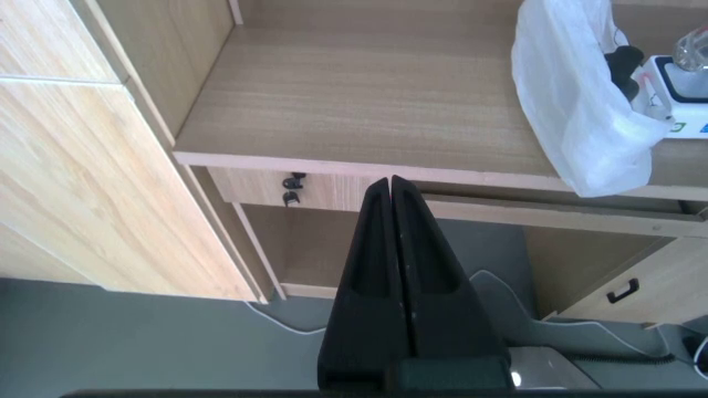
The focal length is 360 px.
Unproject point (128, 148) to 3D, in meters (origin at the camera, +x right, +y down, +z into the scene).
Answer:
(-0.322, -0.079, 0.524)

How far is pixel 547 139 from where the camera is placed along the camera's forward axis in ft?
1.598

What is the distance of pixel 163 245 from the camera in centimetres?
77.8

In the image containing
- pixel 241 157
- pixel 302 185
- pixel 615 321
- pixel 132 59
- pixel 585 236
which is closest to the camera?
pixel 132 59

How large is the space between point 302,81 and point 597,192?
46.0 centimetres

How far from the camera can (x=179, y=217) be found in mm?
673

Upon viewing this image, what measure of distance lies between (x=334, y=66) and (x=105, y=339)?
40.70 inches

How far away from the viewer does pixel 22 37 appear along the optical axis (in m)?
0.388

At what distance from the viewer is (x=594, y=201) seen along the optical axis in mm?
588

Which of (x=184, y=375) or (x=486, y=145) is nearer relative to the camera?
(x=486, y=145)

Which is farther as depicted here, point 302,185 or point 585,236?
point 585,236

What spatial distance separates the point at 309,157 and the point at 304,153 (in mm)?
11

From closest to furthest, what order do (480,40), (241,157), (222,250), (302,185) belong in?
1. (241,157)
2. (302,185)
3. (480,40)
4. (222,250)

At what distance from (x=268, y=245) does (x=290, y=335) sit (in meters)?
0.341

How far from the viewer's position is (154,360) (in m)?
1.026

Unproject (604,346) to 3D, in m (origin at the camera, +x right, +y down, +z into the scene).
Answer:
(0.738, 0.417, 1.045)

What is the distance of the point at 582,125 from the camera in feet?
1.381

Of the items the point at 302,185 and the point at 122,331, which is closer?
the point at 302,185

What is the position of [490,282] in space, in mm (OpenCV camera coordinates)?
(446, 253, 1157)

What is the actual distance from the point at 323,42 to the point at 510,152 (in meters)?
0.385

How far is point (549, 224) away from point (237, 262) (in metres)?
0.651

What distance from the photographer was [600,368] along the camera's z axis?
1010 mm

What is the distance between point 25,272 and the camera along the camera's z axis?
3.165 ft
